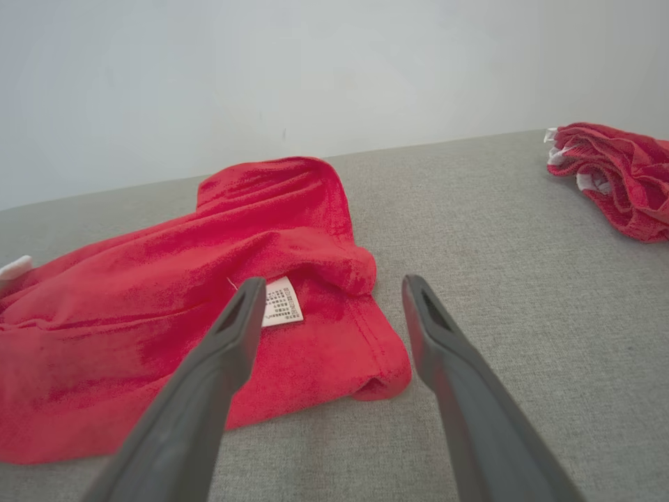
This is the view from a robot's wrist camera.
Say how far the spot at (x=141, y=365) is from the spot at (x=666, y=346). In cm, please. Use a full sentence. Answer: A straight line from the spot at (x=141, y=365) to the spot at (x=666, y=346) would be 28.3 centimetres long.
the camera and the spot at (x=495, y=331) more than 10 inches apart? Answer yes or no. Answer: no
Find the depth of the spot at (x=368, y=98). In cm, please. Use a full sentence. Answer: The camera is separated from the spot at (x=368, y=98) by 59.0 centimetres.
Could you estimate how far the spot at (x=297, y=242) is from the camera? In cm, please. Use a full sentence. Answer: Relative to the camera, the spot at (x=297, y=242) sits at a depth of 21.3 centimetres.
